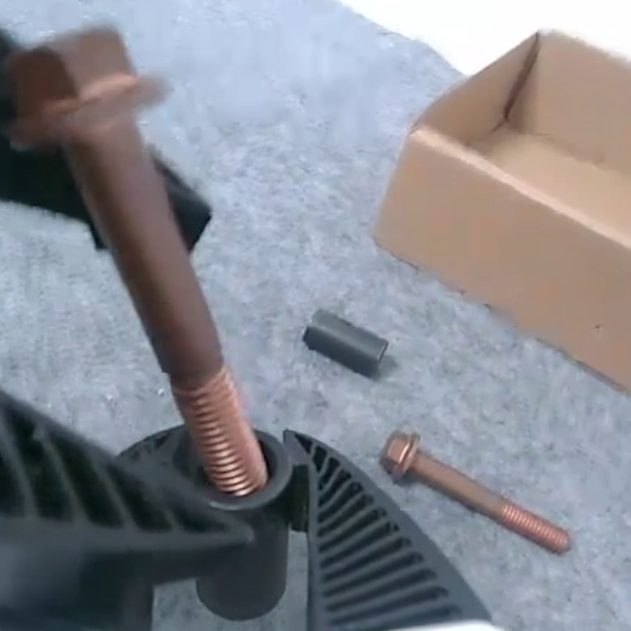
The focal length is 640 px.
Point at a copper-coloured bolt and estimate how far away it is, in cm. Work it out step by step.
Pixel: (403, 459)
Endpoints: (386, 444), (552, 551)
Size in the image = √((552 − 386)² + (551 − 444)²) = 197 px
Actual size ≈ 7.3 cm
Distance from the camera = focal length × actual size / size in the image = 640 × 7.3 / 197 = 23.7 cm
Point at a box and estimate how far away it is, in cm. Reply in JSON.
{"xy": [486, 211], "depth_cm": 29.4}
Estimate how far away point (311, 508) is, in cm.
10.9
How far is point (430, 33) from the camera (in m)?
0.507
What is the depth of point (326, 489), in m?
0.113
